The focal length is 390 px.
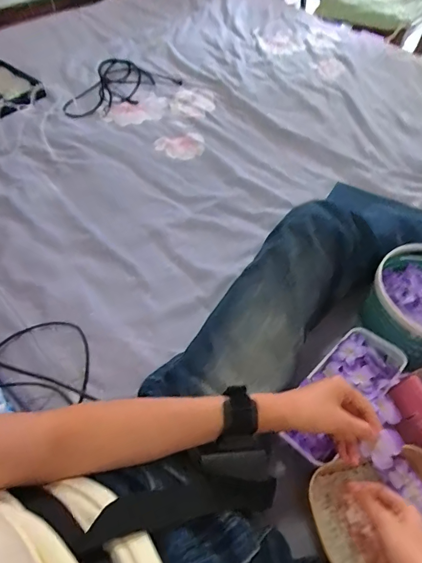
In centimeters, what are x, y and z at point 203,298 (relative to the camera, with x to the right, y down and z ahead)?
(-1.3, 3.0, 68.3)

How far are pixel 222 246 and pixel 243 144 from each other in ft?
1.044

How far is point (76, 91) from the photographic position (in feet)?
3.416

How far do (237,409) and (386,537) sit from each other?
0.618 feet

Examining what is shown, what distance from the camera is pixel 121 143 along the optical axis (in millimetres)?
885

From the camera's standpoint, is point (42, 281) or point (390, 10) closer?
point (42, 281)

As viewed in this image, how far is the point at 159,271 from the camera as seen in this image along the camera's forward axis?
708 millimetres

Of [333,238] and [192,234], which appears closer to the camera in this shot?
[333,238]

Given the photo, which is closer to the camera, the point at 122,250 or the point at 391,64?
the point at 122,250

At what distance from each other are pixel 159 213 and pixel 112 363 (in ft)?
1.052

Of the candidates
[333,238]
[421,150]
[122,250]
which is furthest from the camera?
[421,150]

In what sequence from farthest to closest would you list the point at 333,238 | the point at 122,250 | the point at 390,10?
the point at 390,10 > the point at 122,250 > the point at 333,238

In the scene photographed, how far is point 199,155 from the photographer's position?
905 mm

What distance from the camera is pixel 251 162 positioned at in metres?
0.908

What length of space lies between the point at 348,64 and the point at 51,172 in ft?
3.107

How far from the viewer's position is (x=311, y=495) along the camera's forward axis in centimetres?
46.5

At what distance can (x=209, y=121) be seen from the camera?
98.7 cm

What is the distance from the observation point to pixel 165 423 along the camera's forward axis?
1.256 feet

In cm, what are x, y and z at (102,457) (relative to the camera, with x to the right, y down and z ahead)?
(-10.1, 16.5, 36.5)

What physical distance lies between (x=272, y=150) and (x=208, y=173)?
0.187m

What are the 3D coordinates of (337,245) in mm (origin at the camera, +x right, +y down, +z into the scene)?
(183, -52, 560)

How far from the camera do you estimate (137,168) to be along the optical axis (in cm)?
86.4

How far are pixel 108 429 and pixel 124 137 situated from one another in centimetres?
72.0
